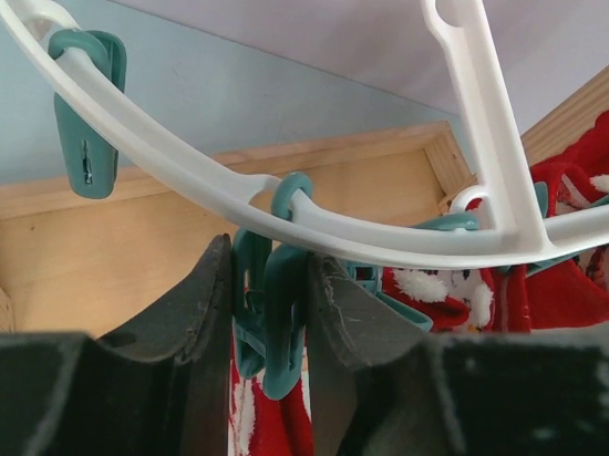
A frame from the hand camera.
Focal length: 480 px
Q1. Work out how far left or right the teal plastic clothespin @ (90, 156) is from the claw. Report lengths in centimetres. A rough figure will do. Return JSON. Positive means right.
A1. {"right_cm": -5}

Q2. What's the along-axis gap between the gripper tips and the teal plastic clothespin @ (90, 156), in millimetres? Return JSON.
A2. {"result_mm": 15}

